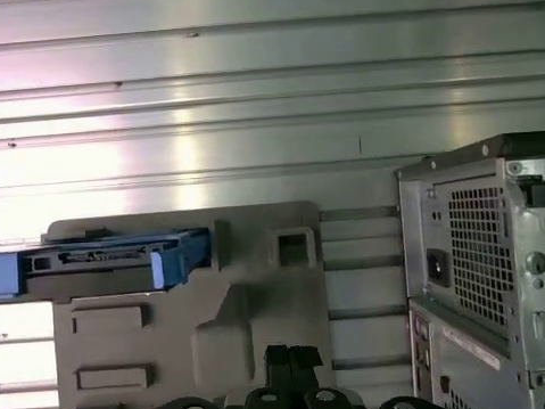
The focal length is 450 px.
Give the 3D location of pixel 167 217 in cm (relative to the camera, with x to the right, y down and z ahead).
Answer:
(-8.4, 1.0, 36.3)

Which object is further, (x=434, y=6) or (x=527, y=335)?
(x=434, y=6)

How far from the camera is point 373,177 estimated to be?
0.369 meters

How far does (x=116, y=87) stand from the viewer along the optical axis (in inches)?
14.51

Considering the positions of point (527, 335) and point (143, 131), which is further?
point (143, 131)

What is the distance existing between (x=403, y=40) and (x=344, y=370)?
27.3cm

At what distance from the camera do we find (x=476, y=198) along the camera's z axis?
0.855 ft

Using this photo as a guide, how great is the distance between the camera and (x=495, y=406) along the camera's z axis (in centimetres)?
22.8

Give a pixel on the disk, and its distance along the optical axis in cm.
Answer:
(85, 260), 21.1 cm

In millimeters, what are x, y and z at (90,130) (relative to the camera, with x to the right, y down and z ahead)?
(-151, -61, 368)

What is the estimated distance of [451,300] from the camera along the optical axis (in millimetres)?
307

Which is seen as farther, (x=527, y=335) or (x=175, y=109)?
(x=175, y=109)

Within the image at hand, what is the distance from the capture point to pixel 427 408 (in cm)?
11.4

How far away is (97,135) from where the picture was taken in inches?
14.48

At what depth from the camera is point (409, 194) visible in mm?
357

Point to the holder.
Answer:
[240, 308]

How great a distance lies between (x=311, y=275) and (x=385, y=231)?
7.0cm

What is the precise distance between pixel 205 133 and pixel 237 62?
0.065 meters

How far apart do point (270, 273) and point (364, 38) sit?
0.208 metres
